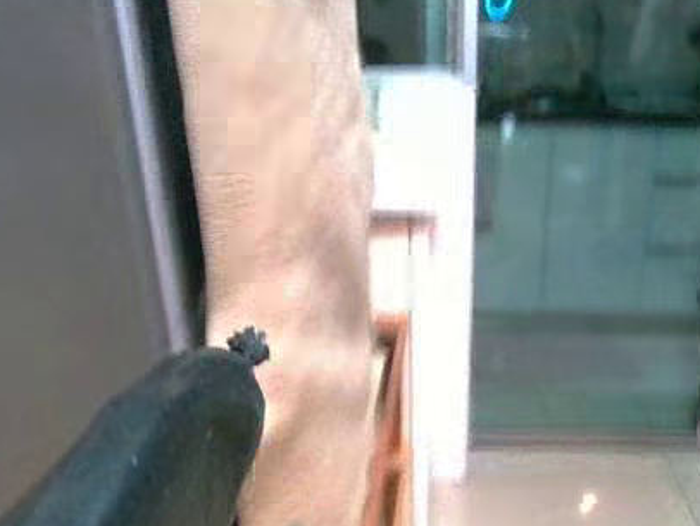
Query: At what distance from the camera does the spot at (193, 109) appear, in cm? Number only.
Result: 25.1
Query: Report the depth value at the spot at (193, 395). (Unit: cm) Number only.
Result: 8.0
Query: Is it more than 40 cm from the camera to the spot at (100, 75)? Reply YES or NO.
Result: NO
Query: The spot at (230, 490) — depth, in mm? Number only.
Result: 89
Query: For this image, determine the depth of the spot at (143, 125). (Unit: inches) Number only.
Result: 10.1
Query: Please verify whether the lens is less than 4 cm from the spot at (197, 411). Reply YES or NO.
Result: NO
